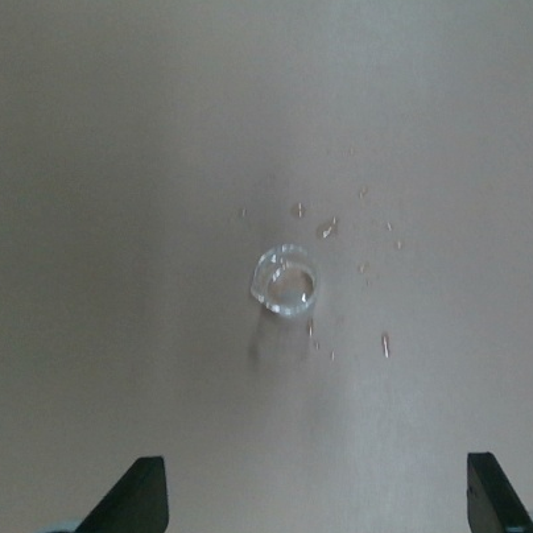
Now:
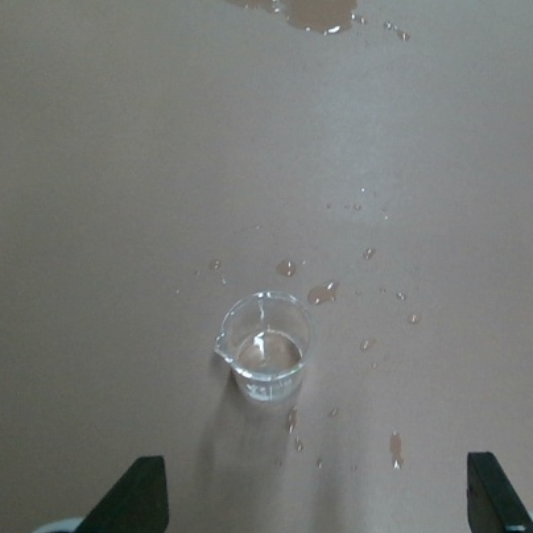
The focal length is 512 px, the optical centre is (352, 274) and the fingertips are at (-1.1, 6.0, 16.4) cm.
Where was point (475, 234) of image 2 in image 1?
[453, 168]
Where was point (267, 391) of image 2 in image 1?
[290, 308]
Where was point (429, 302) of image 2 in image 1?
[412, 231]
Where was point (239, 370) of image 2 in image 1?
[269, 305]
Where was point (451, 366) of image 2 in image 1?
[428, 280]
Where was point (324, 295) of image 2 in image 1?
[329, 230]
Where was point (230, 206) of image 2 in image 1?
[248, 160]
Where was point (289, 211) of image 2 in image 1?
[296, 160]
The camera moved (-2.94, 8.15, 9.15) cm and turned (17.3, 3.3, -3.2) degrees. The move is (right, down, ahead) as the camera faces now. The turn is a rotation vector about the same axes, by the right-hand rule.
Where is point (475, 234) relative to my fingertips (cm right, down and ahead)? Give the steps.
In image 1: (453, 168)
Lens distortion: small
Without the rotation = (453, 168) rotated by (-17.3, -3.3, 3.2) degrees = (423, 329)
Disparity in y = 329 - 234 = 95 px
Pixels from centre = 329 - 274 = 55 px
Depth = (focal length * move down - pixels from centre * move ahead) / disparity = (512 * 8.15 - 55 * 9.15) / 95 = (4172.8 - 503.25) / 95 = 3669.55 / 95 = 38.6 cm
Right of the camera = (x - centre x) * depth / focal length = (475 - 352) * 38.6 / 512 = 9.3 cm
Down from the camera = (y - centre y) * depth / focal length = (234 - 274) * 38.6 / 512 = -3.0 cm
Offset = (right, down, depth) - fingertips = (9.3, -3.0, 38.6) - (-1.1, 6.0, 16.4) = (10.4, -9.0, 22.2) cm
Between the fingers? no
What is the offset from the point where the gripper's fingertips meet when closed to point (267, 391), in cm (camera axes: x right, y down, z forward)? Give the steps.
In image 1: (290, 308)
Lens distortion: small
Without the rotation = (290, 308) rotated by (-17.3, -3.3, 3.2) degrees = (248, 468)
Disparity in y = 468 - 391 = 77 px
Pixels from centre = 468 - 274 = 194 px
Depth = (focal length * move down - pixels from centre * move ahead) / disparity = (512 * 8.15 - 194 * 9.15) / 77 = (4172.8 - 1775.1) / 77 = 2397.7 / 77 = 31.1 cm
Right of the camera = (x - centre x) * depth / focal length = (267 - 352) * 31.1 / 512 = -5.2 cm
Down from the camera = (y - centre y) * depth / focal length = (391 - 274) * 31.1 / 512 = 7.1 cm
Offset = (right, down, depth) - fingertips = (-5.2, 7.1, 31.1) - (-1.1, 6.0, 16.4) = (-4.1, 1.1, 14.7) cm
Between the fingers? no
